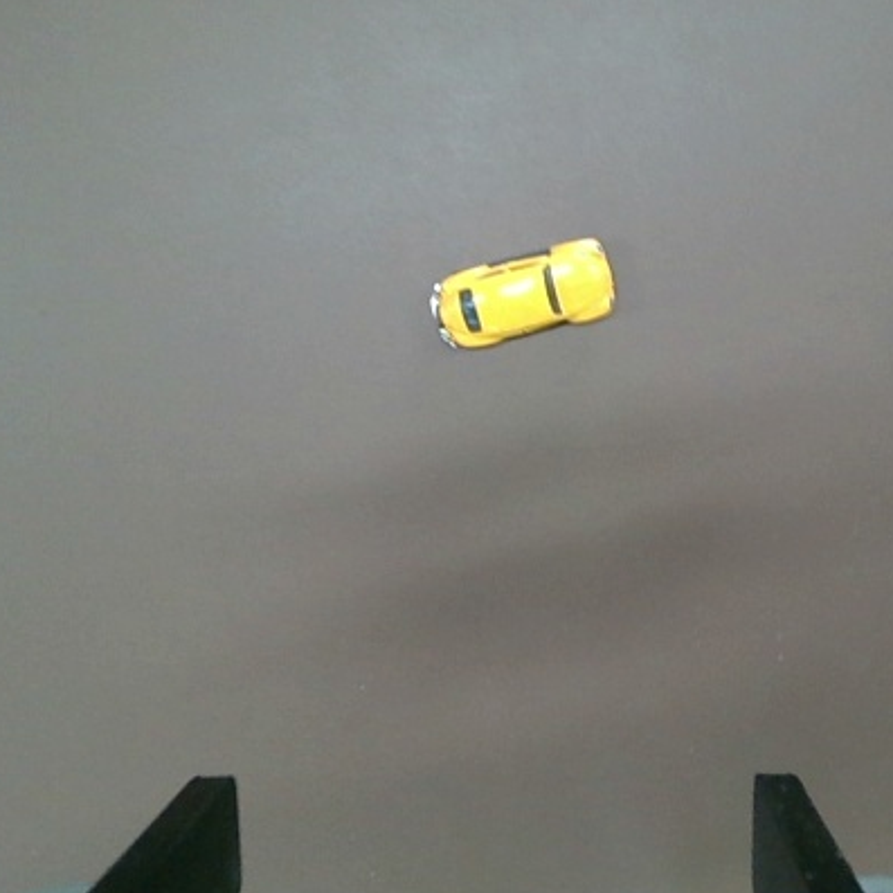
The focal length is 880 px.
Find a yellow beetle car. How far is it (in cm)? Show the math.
Position in the image: (498, 302)
Opposite edges: (435, 318), (609, 274)
Size in the image = √((609 - 435)² + (318 - 274)²) = 179 px
Actual size ≈ 10.8 cm
Distance from the camera = focal length × actual size / size in the image = 880 × 10.8 / 179 = 53.1 cm
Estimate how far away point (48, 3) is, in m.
0.488
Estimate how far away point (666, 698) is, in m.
0.609
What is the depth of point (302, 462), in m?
0.558
